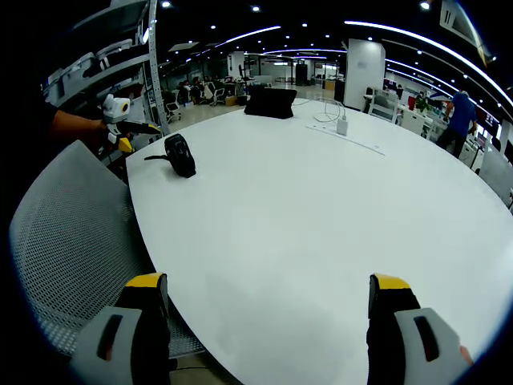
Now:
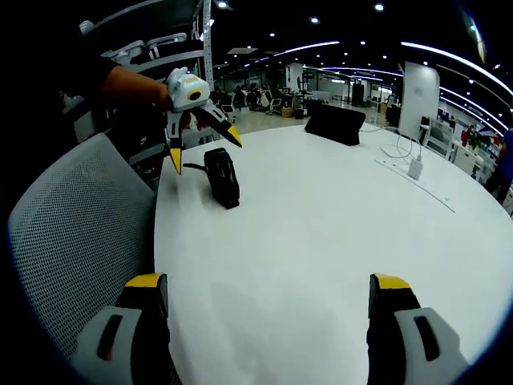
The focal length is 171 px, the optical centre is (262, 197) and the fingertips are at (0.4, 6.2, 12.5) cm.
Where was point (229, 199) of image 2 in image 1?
[187, 170]
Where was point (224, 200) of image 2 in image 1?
[184, 171]
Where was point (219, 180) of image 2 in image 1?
[178, 159]
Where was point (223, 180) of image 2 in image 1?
[181, 156]
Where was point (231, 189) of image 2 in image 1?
[188, 163]
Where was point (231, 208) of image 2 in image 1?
[190, 177]
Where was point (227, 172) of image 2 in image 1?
[183, 149]
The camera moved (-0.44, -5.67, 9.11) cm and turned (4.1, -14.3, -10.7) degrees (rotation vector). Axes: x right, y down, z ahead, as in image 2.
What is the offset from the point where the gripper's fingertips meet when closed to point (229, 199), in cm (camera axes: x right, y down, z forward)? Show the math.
Same point in image 1: (187, 170)
Lens distortion: too large to triangulate
Estimated depth ≈ 28.6 cm
Right of the camera = (x − centre x) × depth / focal length = (229 − 262) × 28.6 / 171 = -5.5 cm
Down from the camera = (y − centre y) × depth / focal length = (199 − 197) × 28.6 / 171 = 0.3 cm
Offset = (right, down, depth) − fingertips = (-5.5, 0.3, 28.6) − (0.4, 6.2, 12.5) = (-5.9, -5.9, 16.1) cm
Would the fingertips close on that exact spot? no
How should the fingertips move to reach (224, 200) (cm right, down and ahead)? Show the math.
Same point in image 1: (184, 171)
Lens distortion: too large to triangulate
Estimated depth ≈ 28.6 cm
Right of the camera = (x − centre x) × depth / focal length = (224 − 262) × 28.6 / 171 = -6.4 cm
Down from the camera = (y − centre y) × depth / focal length = (200 − 197) × 28.6 / 171 = 0.5 cm
Offset = (right, down, depth) − fingertips = (-6.4, 0.5, 28.6) − (0.4, 6.2, 12.5) = (-6.8, -5.7, 16.1) cm
Would the fingertips close on that exact spot? no
